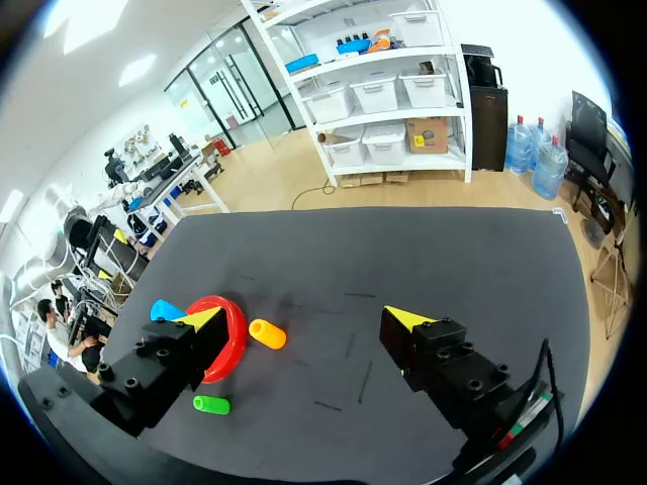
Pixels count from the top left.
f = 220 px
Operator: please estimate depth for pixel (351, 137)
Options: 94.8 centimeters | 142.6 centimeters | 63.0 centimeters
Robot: 142.6 centimeters
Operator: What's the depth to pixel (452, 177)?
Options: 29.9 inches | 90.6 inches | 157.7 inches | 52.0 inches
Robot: 52.0 inches
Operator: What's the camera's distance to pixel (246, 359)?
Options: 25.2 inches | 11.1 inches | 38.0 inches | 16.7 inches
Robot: 11.1 inches
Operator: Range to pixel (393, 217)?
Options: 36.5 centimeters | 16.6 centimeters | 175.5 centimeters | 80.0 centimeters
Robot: 36.5 centimeters
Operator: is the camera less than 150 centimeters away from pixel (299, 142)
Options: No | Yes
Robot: No
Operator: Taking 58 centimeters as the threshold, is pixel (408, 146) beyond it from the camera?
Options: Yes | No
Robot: Yes
